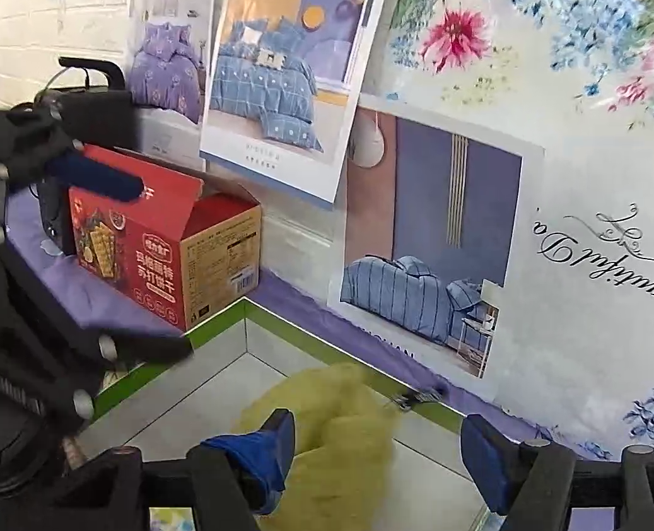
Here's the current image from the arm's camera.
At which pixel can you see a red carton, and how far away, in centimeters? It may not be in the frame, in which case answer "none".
<162, 252>, 45.6 cm
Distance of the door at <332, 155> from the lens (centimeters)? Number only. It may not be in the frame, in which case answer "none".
none
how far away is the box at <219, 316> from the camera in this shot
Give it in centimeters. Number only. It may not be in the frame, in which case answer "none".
41.7
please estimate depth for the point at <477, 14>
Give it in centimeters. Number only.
31.3
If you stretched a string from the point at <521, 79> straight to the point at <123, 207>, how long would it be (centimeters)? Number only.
40.5
